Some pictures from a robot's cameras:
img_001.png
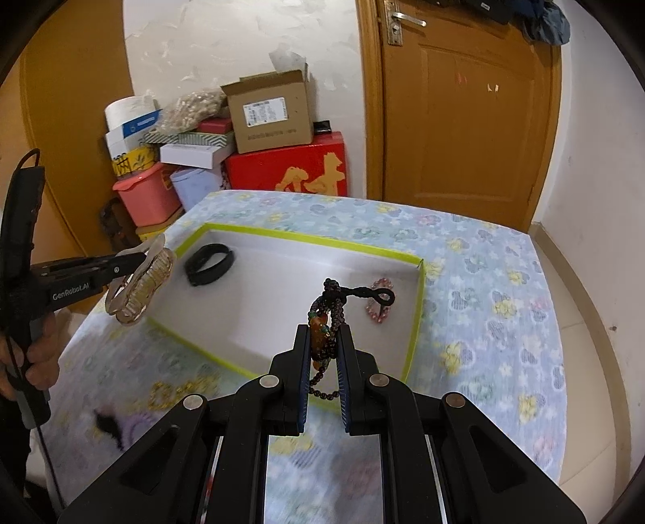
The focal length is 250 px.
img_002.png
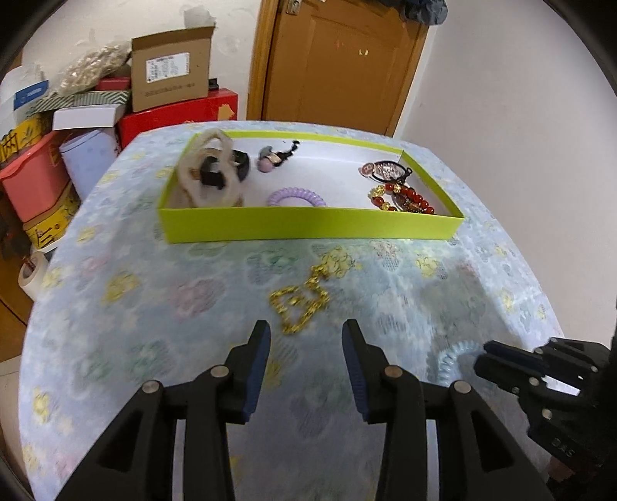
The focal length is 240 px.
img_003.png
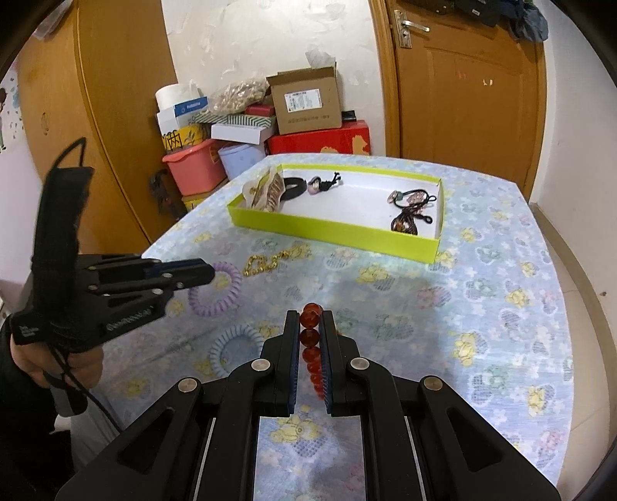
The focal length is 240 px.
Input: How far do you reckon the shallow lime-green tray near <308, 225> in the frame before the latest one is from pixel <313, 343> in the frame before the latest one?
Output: Looks like 8.6 centimetres.
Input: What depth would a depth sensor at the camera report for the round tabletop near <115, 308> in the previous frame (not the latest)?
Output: 12.0 centimetres from the camera.
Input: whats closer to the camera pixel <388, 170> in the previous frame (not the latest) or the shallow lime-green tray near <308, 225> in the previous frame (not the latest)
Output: The shallow lime-green tray near <308, 225> in the previous frame (not the latest) is nearer the lens.
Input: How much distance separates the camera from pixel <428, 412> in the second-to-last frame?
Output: Roughly 6.3 centimetres.
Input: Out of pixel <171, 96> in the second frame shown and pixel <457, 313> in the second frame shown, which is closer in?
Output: Pixel <457, 313> in the second frame shown.
